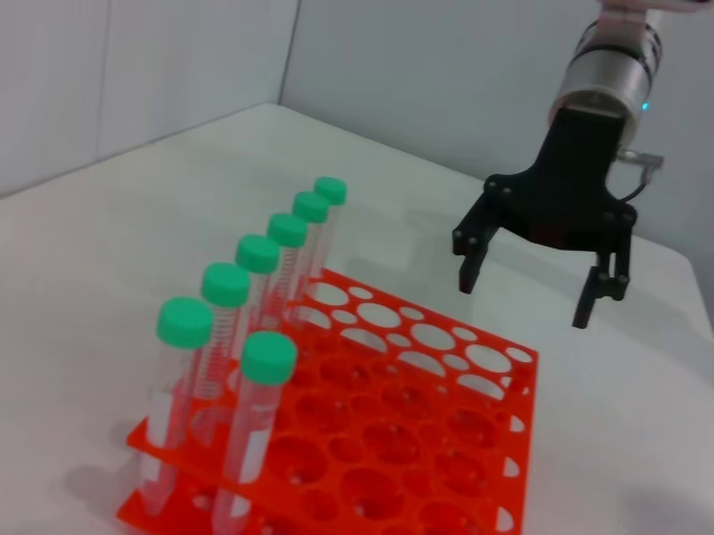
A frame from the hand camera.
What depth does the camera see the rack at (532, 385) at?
The depth is 398 mm.
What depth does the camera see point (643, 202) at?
The depth is 864 mm.
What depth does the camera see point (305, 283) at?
The depth is 417 mm.
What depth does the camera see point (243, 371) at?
The depth is 255 mm.
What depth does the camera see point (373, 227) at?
The depth is 671 mm.
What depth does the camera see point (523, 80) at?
The depth is 840 mm.
